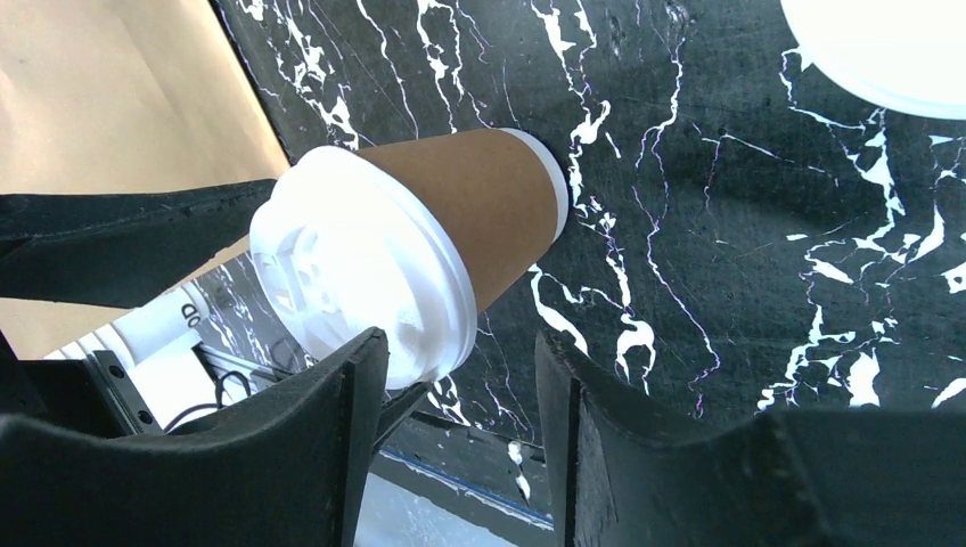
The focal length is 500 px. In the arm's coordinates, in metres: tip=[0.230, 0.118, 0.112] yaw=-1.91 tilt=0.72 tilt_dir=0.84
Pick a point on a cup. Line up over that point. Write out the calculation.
Cup: at (403, 228)
Where the gripper would land: (479, 319)
Offset right in the picture ≈ -0.022 m
Offset up in the picture ≈ 0.029 m
Picture right, in the arm's axes = (cos(yaw), sin(yaw)) = (cos(-1.91), sin(-1.91)) = (-0.333, -0.943)
Picture up, in the arm's axes = (-sin(yaw), cos(yaw)) = (0.943, -0.333)
Move = offset right × picture right + offset up × picture up = -0.022 × (-0.333, -0.943) + 0.029 × (0.943, -0.333) = (0.035, 0.011) m
New position = tip + move = (0.230, 0.118) + (0.035, 0.011) = (0.265, 0.129) m
Distance to move = √(0.035² + 0.011²) = 0.037 m
Lined up already (within 0.02 m)? 0.037 ≥ 0.02, so no
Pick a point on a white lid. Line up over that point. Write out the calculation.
White lid: at (357, 261)
Where the gripper would land: (479, 319)
Offset right in the picture ≈ -0.038 m
Offset up in the picture ≈ 0.014 m
Picture right, in the arm's axes = (cos(yaw), sin(yaw)) = (cos(-1.91), sin(-1.91)) = (-0.333, -0.943)
Picture up, in the arm's axes = (-sin(yaw), cos(yaw)) = (0.943, -0.333)
Move = offset right × picture right + offset up × picture up = -0.038 × (-0.333, -0.943) + 0.014 × (0.943, -0.333) = (0.026, 0.031) m
New position = tip + move = (0.230, 0.118) + (0.026, 0.031) = (0.256, 0.149) m
Distance to move = √(0.026² + 0.031²) = 0.040 m
Lined up already (within 0.02 m)? 0.040 ≥ 0.02, so no
